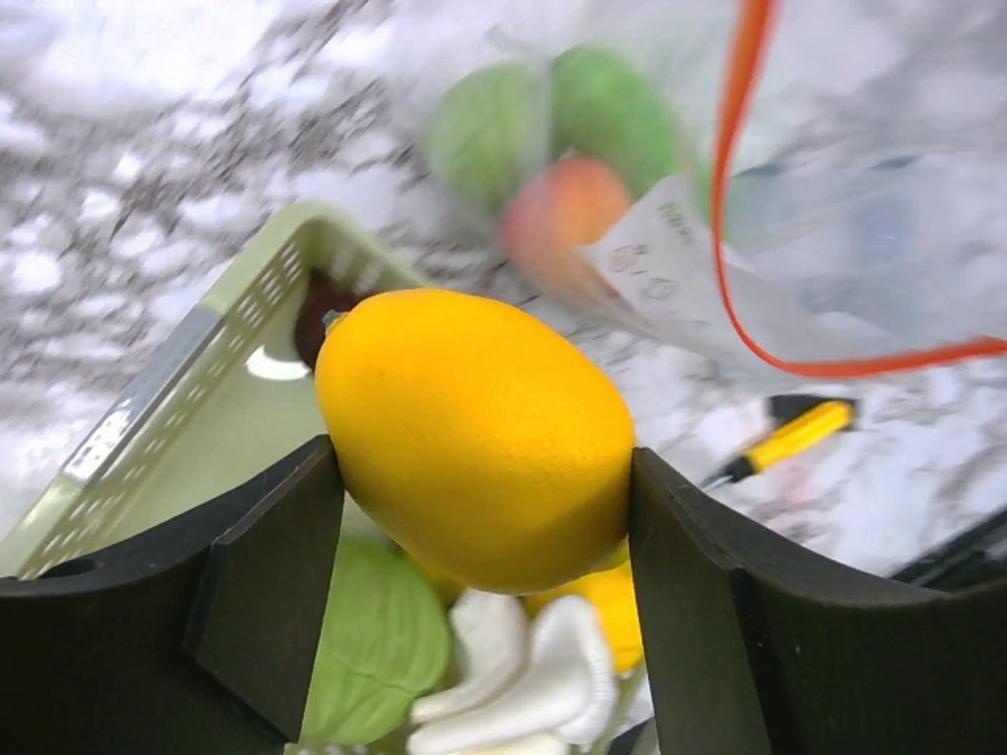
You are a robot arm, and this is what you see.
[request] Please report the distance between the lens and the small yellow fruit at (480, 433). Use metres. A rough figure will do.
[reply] 0.12 metres
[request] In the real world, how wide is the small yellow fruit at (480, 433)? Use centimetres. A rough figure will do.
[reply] 8 centimetres
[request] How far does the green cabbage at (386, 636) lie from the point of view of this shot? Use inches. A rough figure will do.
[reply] 10 inches
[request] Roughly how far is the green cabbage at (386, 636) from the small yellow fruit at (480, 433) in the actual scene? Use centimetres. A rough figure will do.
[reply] 16 centimetres
